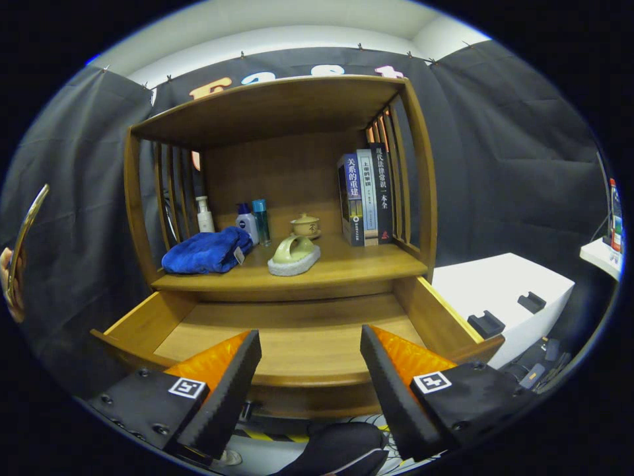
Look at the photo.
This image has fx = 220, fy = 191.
**Tell me if the blue cloth seen at (x=206, y=252) is beyond 630mm from the camera.**
No.

**What distance separates the pulled-out drawer seen at (x=304, y=338) from the camera? No need to be exact.**
About 361mm.

**Pixel (x=357, y=315) — depth? No need to be exact.**
About 418mm.

**Estimate the camera's range to pixel (x=217, y=153). No need to be exact.**
About 637mm.

**Does the camera see pixel (x=150, y=149) from a shorter distance than pixel (x=173, y=145)?**
No.

**Let me know the depth of pixel (x=282, y=136). No need to be exact.**
About 627mm.

**Estimate how far from the lens pixel (x=253, y=277) is. No need to be exact.**
About 372mm.

**distance camera pixel (x=145, y=240)
No need to be exact.**
About 352mm.

